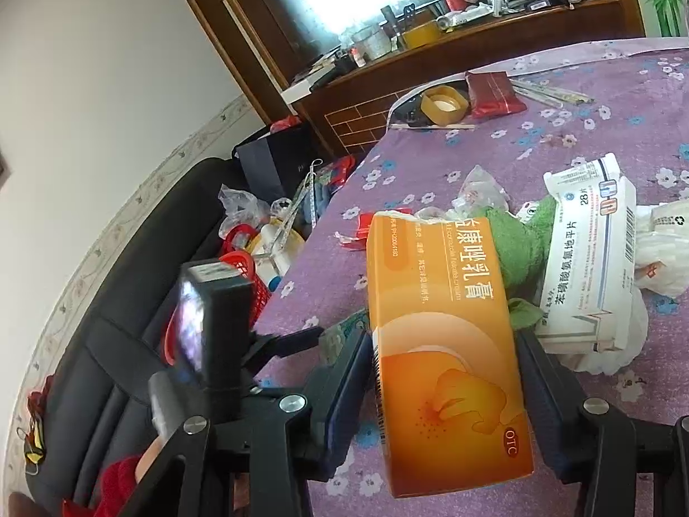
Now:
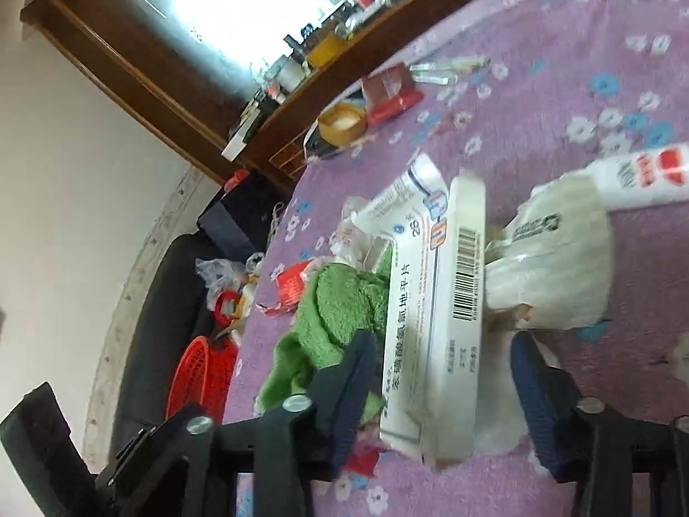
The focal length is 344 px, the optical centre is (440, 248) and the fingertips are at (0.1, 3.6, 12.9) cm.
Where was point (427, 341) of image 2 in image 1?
[601, 269]
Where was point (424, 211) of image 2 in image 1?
[595, 190]
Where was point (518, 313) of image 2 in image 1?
[648, 269]
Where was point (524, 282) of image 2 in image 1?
[661, 249]
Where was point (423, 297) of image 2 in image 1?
[593, 243]
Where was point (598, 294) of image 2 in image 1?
out of view
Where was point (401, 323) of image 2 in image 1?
[566, 259]
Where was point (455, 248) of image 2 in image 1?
[625, 217]
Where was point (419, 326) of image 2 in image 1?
[590, 261]
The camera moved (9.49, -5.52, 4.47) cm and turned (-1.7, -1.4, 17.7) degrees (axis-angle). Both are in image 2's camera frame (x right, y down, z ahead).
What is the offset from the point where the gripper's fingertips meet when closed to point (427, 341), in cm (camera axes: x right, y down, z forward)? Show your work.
In image 1: (601, 269)
Lens distortion: too large to triangulate
Depth by eye ≈ 11.0 cm
Right of the camera = (x − centre x) × depth ÷ focal length = (427 − 440) × 11.0 ÷ 344 = -0.4 cm
Down from the camera = (y − centre y) × depth ÷ focal length = (341 − 248) × 11.0 ÷ 344 = 3.0 cm
From the fingertips = (right, down, depth) − fingertips = (-0.4, 3.0, 11.0) − (0.1, 3.6, 12.9) = (-0.5, -0.6, -1.9) cm
Between the fingers? maybe
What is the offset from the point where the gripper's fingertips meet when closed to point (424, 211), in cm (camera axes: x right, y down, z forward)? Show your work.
In image 1: (595, 190)
Lens distortion: too large to triangulate
Depth by eye ≈ 13.9 cm
Right of the camera = (x − centre x) × depth ÷ focal length = (424 − 440) × 13.9 ÷ 344 = -0.6 cm
Down from the camera = (y − centre y) × depth ÷ focal length = (211 − 248) × 13.9 ÷ 344 = -1.5 cm
From the fingertips = (right, down, depth) − fingertips = (-0.6, -1.5, 13.9) − (0.1, 3.6, 12.9) = (-0.7, -5.1, 1.0) cm
Between the fingers? no
